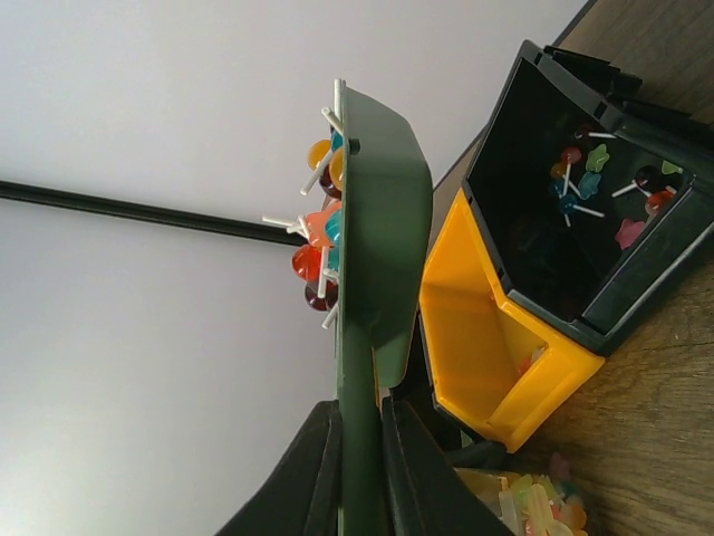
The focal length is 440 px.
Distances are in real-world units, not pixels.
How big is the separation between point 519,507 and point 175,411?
0.735 meters

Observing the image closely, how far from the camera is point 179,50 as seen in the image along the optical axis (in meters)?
0.495

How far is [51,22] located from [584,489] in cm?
67.2

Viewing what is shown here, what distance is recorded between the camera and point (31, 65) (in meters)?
0.546

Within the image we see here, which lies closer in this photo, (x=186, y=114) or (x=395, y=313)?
(x=395, y=313)

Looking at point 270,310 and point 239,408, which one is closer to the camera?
point 239,408

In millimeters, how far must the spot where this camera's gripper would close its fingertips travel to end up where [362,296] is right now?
35

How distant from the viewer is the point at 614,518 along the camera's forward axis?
0.261 meters

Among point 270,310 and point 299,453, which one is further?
point 270,310

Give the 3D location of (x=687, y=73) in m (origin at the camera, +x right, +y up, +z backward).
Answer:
(0.201, 0.117, -0.260)

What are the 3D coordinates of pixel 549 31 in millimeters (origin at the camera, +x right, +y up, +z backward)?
(194, 234, -428)

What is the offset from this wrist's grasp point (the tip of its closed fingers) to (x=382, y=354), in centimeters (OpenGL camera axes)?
(0.7, 0.8, -3.9)

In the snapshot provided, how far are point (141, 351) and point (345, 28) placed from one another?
28.26 inches

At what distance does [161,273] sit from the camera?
36.10 inches

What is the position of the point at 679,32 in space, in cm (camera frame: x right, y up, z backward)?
(20.3, 14.7, -27.0)

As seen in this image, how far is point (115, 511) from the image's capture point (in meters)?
0.769

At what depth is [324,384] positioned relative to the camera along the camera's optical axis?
0.922 m

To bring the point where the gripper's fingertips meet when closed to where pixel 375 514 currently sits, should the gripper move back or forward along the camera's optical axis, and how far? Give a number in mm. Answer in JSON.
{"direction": "back", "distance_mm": 26}

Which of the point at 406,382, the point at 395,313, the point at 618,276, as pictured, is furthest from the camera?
the point at 406,382

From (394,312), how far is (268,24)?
43.3 cm

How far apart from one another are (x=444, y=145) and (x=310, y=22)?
0.264m

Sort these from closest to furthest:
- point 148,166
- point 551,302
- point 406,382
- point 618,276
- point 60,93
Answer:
point 618,276 < point 551,302 < point 406,382 < point 60,93 < point 148,166

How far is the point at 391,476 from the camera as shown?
6.8 centimetres

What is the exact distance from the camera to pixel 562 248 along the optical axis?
33.0 cm

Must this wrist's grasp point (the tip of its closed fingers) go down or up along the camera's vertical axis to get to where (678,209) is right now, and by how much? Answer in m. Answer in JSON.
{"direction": "up", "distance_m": 0.062}

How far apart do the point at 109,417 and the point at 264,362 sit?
30.2cm

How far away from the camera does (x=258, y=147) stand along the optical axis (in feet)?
2.222
